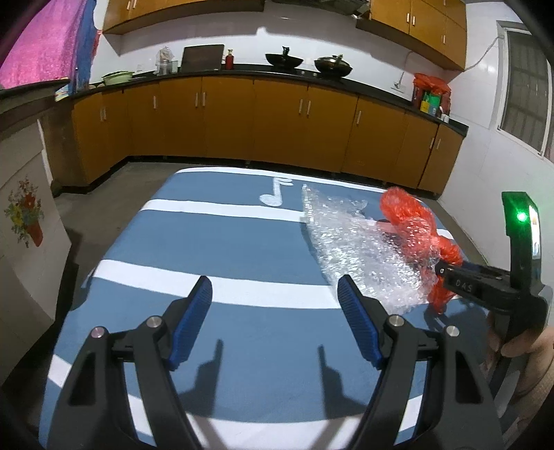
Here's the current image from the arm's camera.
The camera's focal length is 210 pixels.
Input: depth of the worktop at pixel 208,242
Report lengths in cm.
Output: 23.0 cm.
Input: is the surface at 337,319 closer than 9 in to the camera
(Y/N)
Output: Y.
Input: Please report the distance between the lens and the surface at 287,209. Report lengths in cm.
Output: That's 30.3 cm.
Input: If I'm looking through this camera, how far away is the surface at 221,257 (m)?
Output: I'd estimate 0.216 m.
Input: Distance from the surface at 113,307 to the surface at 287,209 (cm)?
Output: Approximately 25.1 cm.
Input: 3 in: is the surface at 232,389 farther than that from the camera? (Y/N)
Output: Y.
